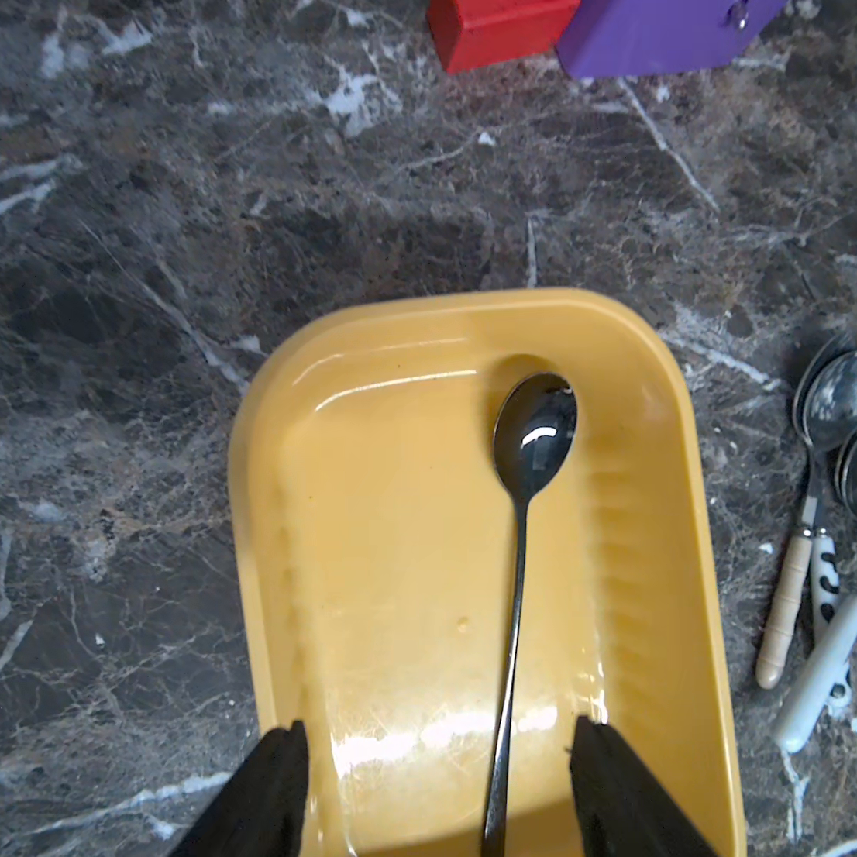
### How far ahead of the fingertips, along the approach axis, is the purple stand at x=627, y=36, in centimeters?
23.1 cm.

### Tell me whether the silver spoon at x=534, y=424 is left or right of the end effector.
Right.

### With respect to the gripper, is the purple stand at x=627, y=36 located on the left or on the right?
Right.

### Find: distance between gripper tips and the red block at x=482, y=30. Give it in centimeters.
25.3 cm.

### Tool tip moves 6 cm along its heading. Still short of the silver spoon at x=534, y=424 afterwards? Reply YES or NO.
YES.

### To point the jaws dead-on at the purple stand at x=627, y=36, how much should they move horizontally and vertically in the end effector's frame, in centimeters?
8.9 cm to the right, 13.9 cm up.

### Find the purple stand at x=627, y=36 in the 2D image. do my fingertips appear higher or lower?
Lower.

